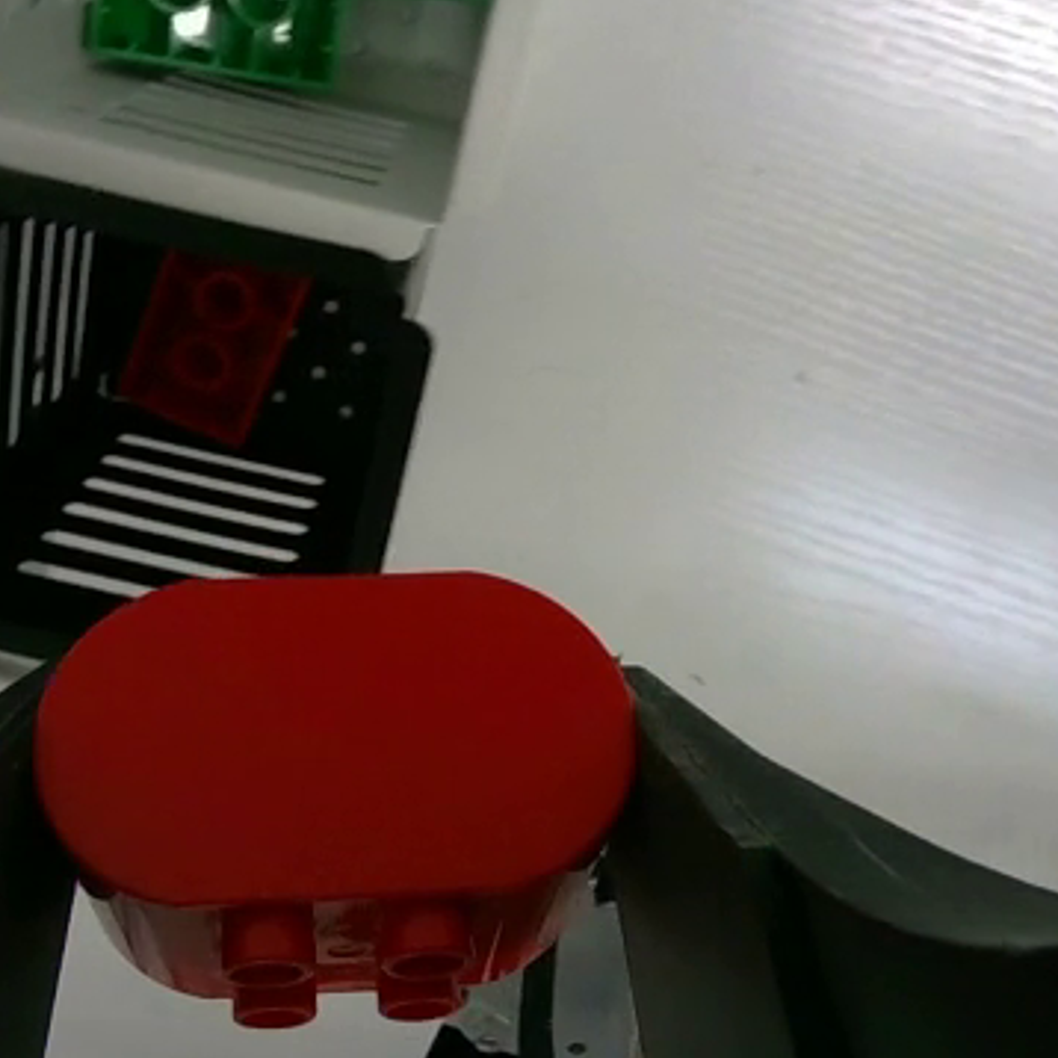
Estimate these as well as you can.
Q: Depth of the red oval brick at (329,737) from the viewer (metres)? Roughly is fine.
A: 0.12
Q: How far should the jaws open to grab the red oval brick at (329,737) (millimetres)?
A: 58
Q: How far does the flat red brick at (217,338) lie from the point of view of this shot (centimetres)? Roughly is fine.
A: 26
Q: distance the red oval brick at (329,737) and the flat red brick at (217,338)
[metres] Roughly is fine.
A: 0.17
